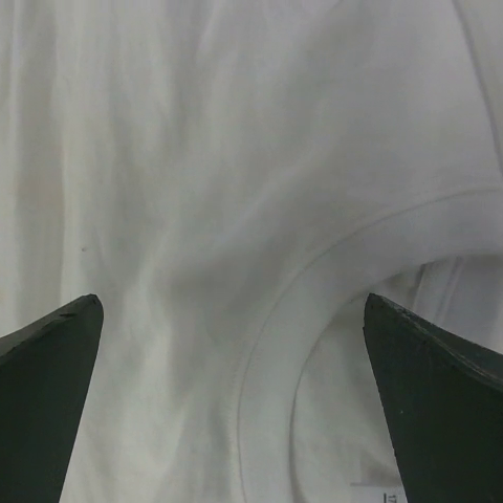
Quick sanity check: is the white t-shirt located at (x=205, y=159) closer than 8 cm to the end effector tips?
A: No
B: Yes
=> B
